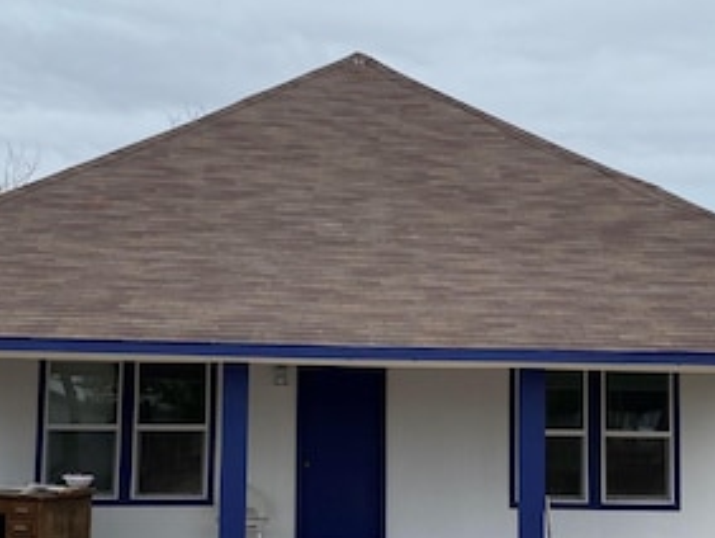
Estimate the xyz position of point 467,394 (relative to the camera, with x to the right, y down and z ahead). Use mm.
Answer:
(1311, 1490, 14136)

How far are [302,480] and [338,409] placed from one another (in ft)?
3.06

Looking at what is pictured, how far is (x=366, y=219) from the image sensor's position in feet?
45.4

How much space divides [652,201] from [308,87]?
473 centimetres

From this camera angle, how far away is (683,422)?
559 inches

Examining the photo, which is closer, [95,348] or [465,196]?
[95,348]

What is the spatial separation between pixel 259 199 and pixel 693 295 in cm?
504

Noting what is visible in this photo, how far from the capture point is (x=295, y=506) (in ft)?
45.9

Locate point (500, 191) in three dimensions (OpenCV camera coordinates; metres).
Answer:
(1.74, -0.93, 14.59)

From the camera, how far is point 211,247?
518 inches

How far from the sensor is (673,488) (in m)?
14.1

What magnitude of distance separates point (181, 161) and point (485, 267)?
13.4 feet

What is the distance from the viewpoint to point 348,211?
1396 centimetres

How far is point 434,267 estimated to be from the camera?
42.5 feet

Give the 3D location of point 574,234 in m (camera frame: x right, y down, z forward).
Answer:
(2.51, -0.39, 13.85)

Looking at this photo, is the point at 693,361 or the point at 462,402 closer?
the point at 693,361

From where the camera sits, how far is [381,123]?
15619 millimetres

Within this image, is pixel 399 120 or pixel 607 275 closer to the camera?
pixel 607 275

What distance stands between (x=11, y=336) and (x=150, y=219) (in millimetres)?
2769

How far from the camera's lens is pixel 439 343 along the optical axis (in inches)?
451

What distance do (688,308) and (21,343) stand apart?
262 inches
